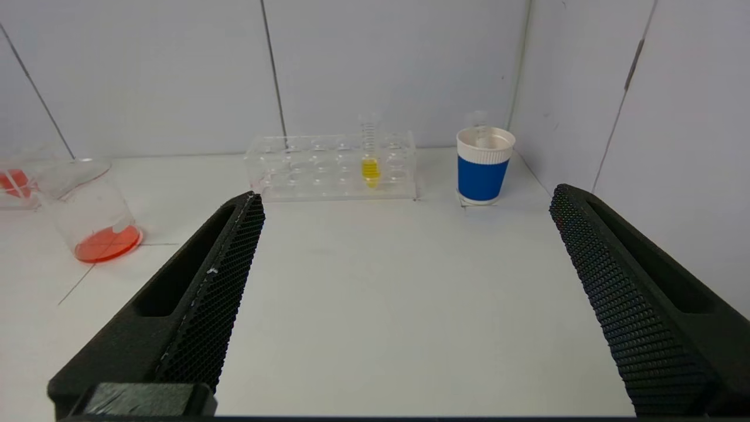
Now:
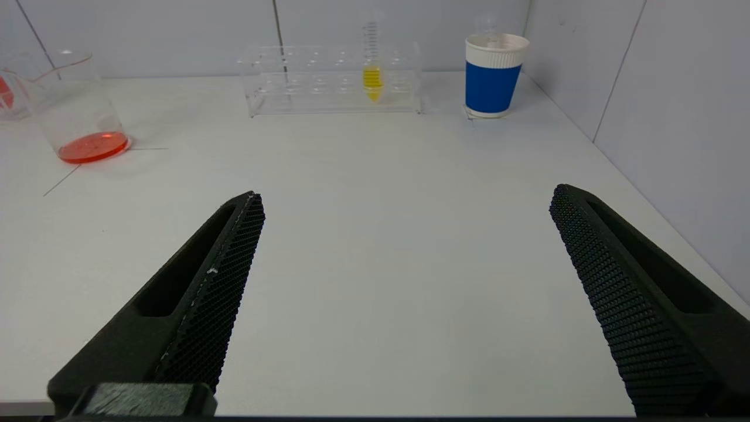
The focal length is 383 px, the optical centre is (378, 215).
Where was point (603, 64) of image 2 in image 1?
[583, 164]
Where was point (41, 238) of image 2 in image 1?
[60, 352]
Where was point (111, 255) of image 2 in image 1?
hidden
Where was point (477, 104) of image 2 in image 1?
[469, 192]
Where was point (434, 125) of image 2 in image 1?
[429, 214]
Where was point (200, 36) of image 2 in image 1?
[207, 121]
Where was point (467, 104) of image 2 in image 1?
[460, 191]
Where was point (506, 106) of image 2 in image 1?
[496, 194]
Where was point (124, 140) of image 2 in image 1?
[136, 235]
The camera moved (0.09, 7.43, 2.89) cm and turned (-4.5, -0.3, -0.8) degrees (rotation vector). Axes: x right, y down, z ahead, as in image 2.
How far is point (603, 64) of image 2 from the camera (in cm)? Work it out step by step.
Same point in image 1: (583, 164)
Lens distortion: small
Without the rotation = (583, 164) rotated by (4.5, 0.3, 0.8) degrees = (589, 136)
Shift in y = 136 − 64 = 72 px
Pixels from centre = 136 − 215 = -79 px
Depth = (focal length × move down − pixels from centre × move ahead) ÷ shift = (383 × 7.43 − (-79) × 2.89) ÷ 72 = (2845.69 − (-228.31)) ÷ 72 = 3074 ÷ 72 = 42.7 cm
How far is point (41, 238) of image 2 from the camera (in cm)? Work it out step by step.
Same point in image 1: (60, 352)
Lens distortion: small
Without the rotation = (60, 352) rotated by (4.5, 0.3, 0.8) degrees = (69, 314)
Shift in y = 314 − 238 = 76 px
Pixels from centre = 314 − 215 = 99 px
Depth = (focal length × move down − pixels from centre × move ahead) ÷ shift = (383 × 7.43 − 99 × 2.89) ÷ 76 = (2845.69 − 286.11) ÷ 76 = 2559.58 ÷ 76 = 33.7 cm
